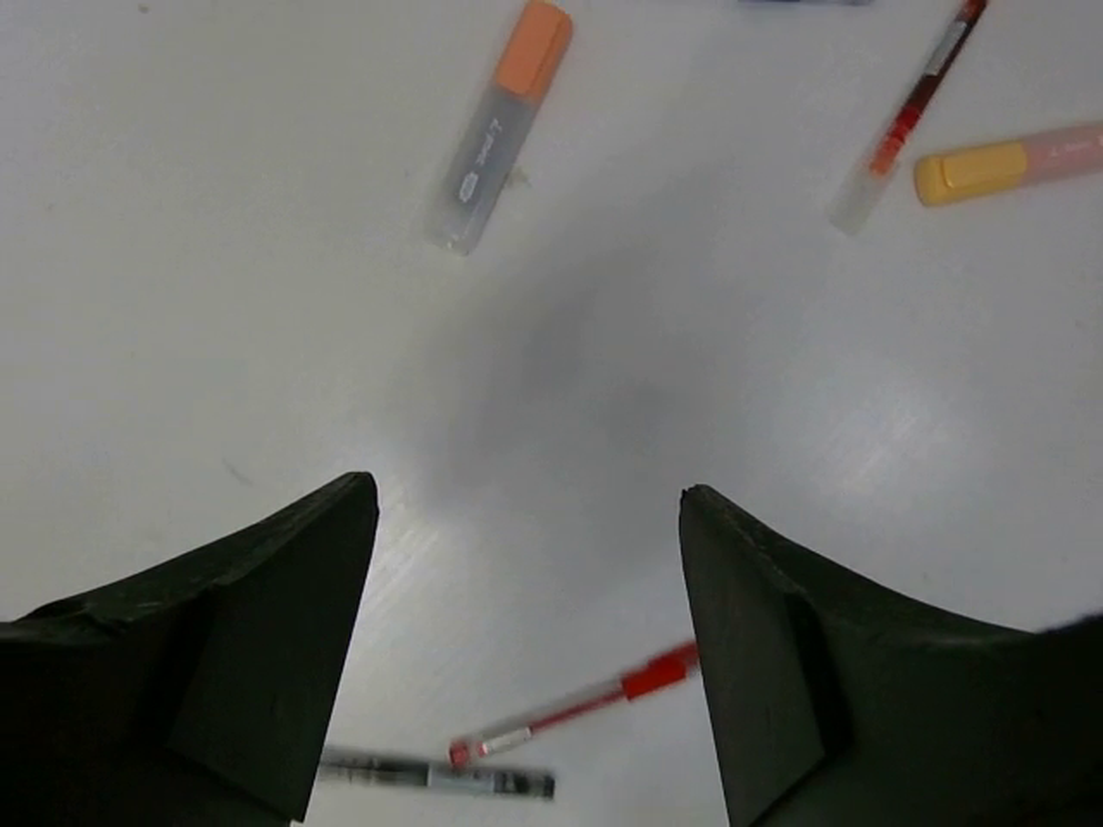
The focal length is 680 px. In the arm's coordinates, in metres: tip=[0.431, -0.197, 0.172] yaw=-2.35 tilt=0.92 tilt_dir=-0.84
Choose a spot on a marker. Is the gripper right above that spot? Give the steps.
Marker: pixel (955, 176)
Going straight down, the gripper lands at: (513, 468)
Error right in the picture ≈ 0.202 m
Error up in the picture ≈ 0.135 m
Picture right, in the arm's axes = (cos(yaw), sin(yaw)) = (cos(-2.35), sin(-2.35)) = (-0.703, -0.711)
Picture up, in the arm's axes = (-sin(yaw), cos(yaw)) = (0.711, -0.703)
Move = error right × picture right + error up × picture up = 0.202 × (-0.703, -0.711) + 0.135 × (0.711, -0.703) = (-0.046, -0.239) m
Goal = tip + move = (0.431, -0.197) + (-0.046, -0.239) = (0.385, -0.436) m
Length of the move = √((-0.046)² + (-0.239)²) = 0.243 m
Lined up (within 0.02 m)? 0.243 ≥ 0.02, so no
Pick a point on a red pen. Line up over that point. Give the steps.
Red pen: pixel (676, 664)
Going straight down, the gripper lands at: (513, 468)
Error right in the picture ≈ 0.075 m
Error up in the picture ≈ -0.090 m
Picture right, in the arm's axes = (cos(yaw), sin(yaw)) = (cos(-2.35), sin(-2.35)) = (-0.703, -0.711)
Picture up, in the arm's axes = (-sin(yaw), cos(yaw)) = (0.711, -0.703)
Move = error right × picture right + error up × picture up = 0.075 × (-0.703, -0.711) + (-0.090) × (0.711, -0.703) = (-0.117, 0.010) m
Goal = tip + move = (0.431, -0.197) + (-0.117, 0.010) = (0.314, -0.187) m
Length of the move = √((-0.117)² + 0.010²) = 0.117 m
Already lined up (within 0.02 m)? 0.117 ≥ 0.02, so no
